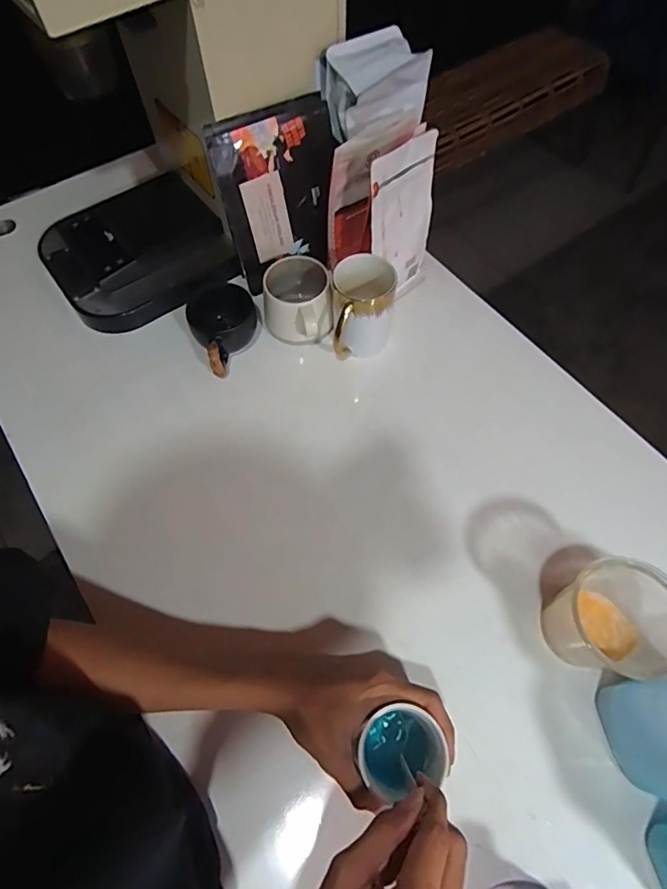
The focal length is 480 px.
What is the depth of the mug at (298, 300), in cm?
59.8
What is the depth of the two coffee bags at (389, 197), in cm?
58.3
